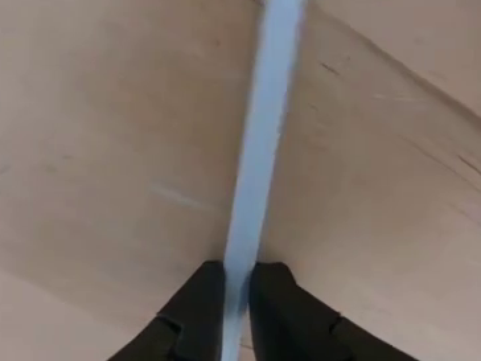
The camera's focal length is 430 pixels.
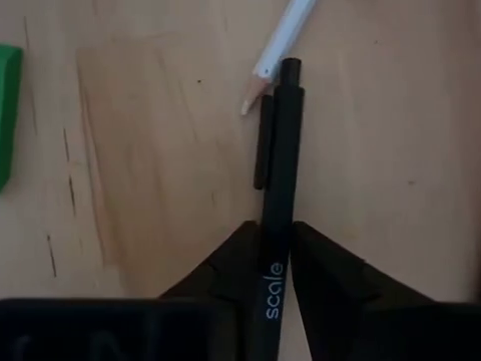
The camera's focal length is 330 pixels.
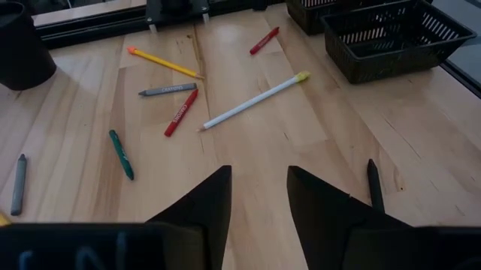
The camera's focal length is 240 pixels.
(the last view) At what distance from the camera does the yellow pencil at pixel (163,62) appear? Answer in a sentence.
The yellow pencil at pixel (163,62) has a depth from the camera of 40.8 cm.
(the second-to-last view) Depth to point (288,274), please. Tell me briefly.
Looking through the camera, point (288,274) is about 10.8 cm away.
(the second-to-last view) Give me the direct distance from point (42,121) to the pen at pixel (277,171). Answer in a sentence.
The 3D distance between point (42,121) and the pen at pixel (277,171) comes to 7.7 cm.
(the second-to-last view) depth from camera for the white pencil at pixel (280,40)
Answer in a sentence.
The white pencil at pixel (280,40) appears at a camera distance of 10.7 cm.
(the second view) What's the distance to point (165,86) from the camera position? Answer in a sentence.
Seen from the camera, point (165,86) lies at a depth of 10.6 cm.
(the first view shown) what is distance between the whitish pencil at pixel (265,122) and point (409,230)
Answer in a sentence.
The segment joining the whitish pencil at pixel (265,122) and point (409,230) has a length of 4.4 cm.
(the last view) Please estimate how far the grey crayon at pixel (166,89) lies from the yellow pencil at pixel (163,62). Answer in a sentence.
The vector from the grey crayon at pixel (166,89) to the yellow pencil at pixel (163,62) has a length of 7.4 cm.
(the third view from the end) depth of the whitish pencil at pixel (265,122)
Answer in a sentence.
The whitish pencil at pixel (265,122) appears at a camera distance of 9.5 cm.
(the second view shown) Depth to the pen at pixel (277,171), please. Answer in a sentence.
The distance from the camera to the pen at pixel (277,171) is 9.9 cm.
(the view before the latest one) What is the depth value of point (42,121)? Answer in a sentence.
The estimated depth of point (42,121) from the camera is 10.5 cm.
